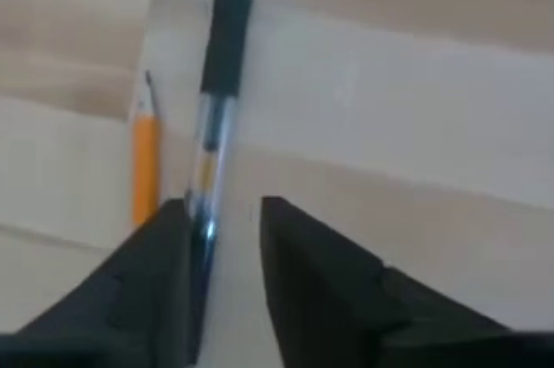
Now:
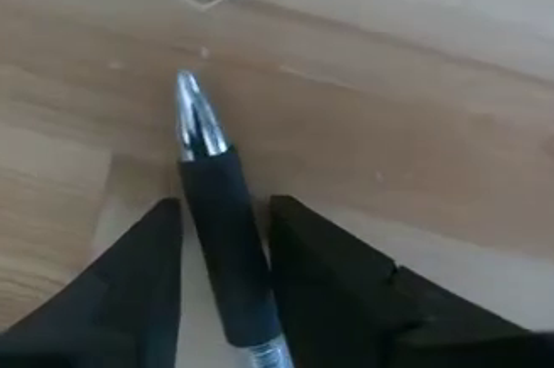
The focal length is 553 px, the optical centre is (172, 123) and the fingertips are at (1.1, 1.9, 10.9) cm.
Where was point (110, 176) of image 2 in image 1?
[158, 8]
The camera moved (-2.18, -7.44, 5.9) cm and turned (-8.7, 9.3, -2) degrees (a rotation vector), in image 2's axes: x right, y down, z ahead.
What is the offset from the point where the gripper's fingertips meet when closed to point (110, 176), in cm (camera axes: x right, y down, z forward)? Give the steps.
In image 1: (158, 8)
Lens distortion: small
With the camera's turn undone = (158, 8) rotated by (8.7, -9.3, 2) degrees = (70, -88)
Disparity in y = -88 - 176 = -264 px
Pixels from centre = -88 - 123 = -211 px
Depth = (focal length × move down - pixels from centre × move ahead) / disparity = (553 × (-7.44) - (-211) × 5.9) / (-264) = (-4114.32 - (-1244.9)) / (-264) = -2869.42 / (-264) = 10.9 cm
Right of the camera = (x - centre x) × depth / focal length = (110 - 172) × 10.9 / 553 = -1.2 cm
Down from the camera = (y - centre y) × depth / focal length = (176 - 123) × 10.9 / 553 = 1.0 cm
From the fingertips = (right, down, depth) - fingertips = (-1.2, 1.0, 10.9) - (1.1, 1.9, 10.9) = (-2.3, -0.9, 0.0) cm
Would closing now pinch that exact spot? maybe
